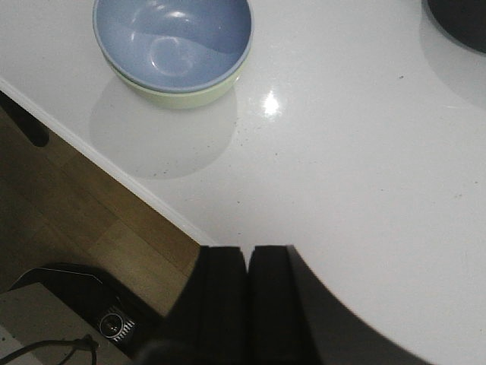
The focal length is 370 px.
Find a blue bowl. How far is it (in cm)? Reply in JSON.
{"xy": [171, 46], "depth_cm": 37.3}
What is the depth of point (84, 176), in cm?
123.2
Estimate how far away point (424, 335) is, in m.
0.308
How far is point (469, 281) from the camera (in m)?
0.326
